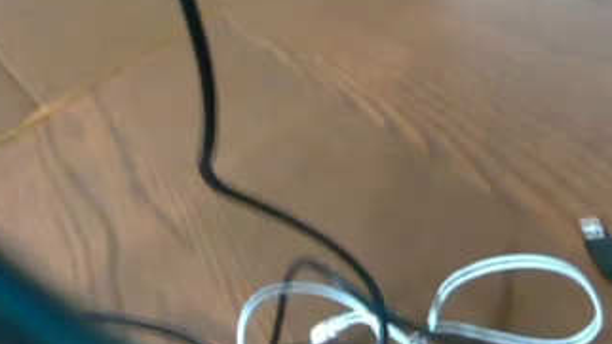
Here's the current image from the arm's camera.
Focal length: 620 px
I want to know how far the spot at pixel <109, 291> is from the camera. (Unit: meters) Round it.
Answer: I'd estimate 0.51 m.
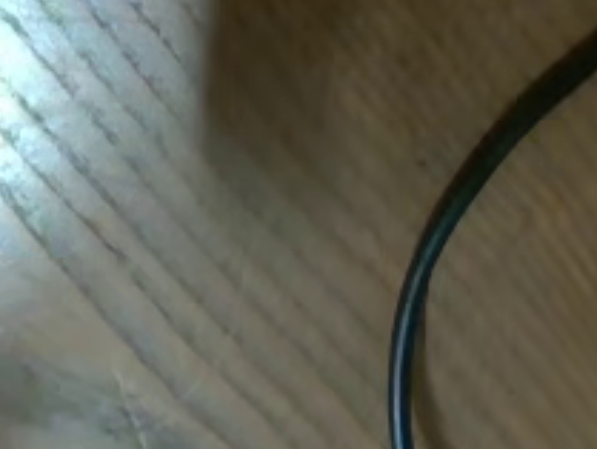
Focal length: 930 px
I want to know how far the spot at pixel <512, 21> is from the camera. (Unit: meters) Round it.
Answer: I'd estimate 0.16 m.
